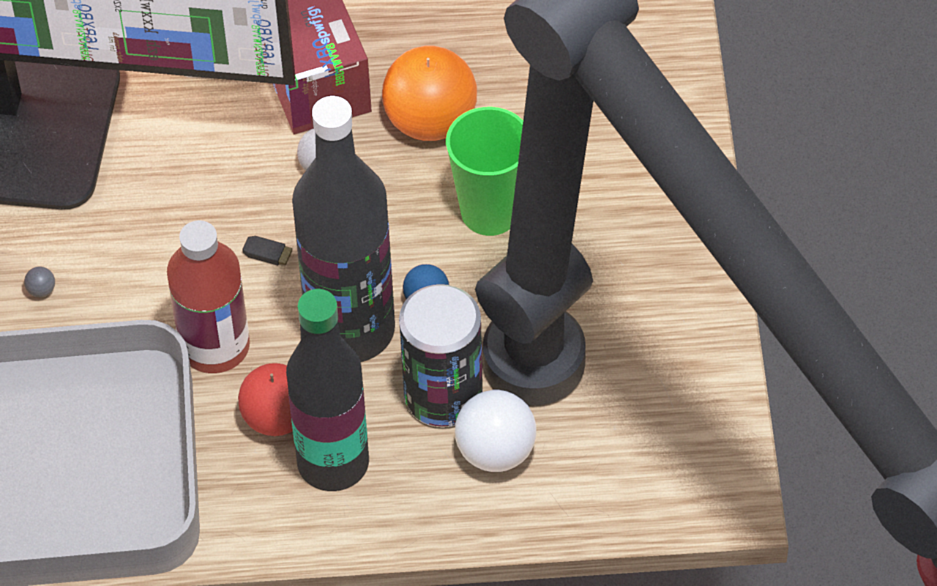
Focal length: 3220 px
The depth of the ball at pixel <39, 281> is 2.73 m.
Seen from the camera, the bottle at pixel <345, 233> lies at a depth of 2.55 m.
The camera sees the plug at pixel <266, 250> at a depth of 2.76 m.
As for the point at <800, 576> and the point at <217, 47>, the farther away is the point at <800, 576>.
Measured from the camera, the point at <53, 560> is 2.56 m away.
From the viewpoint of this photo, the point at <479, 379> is 2.64 m away.
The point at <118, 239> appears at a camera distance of 2.78 m.
